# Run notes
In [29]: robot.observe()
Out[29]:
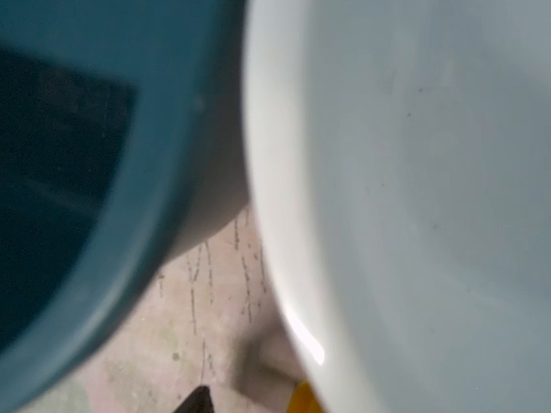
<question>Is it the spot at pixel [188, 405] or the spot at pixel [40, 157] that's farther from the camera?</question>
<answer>the spot at pixel [40, 157]</answer>
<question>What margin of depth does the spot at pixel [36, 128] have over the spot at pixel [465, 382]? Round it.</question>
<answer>0.06 m</answer>
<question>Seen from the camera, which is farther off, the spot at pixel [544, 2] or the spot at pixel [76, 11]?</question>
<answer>the spot at pixel [76, 11]</answer>
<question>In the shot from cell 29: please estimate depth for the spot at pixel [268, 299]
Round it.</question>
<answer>0.10 m</answer>
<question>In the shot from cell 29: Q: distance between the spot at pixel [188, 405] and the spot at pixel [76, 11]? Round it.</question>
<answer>0.11 m</answer>
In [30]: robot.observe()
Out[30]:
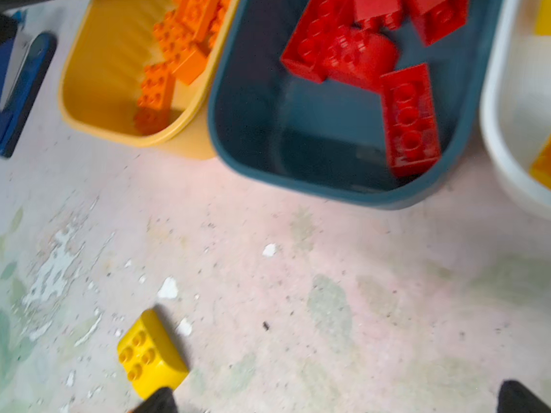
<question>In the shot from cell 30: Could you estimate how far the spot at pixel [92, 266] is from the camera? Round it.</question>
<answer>0.35 m</answer>
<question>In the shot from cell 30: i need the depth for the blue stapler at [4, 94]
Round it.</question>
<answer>0.45 m</answer>
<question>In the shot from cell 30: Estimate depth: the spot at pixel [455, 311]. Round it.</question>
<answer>0.19 m</answer>
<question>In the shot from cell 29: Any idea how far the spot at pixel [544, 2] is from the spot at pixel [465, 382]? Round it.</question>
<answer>0.08 m</answer>
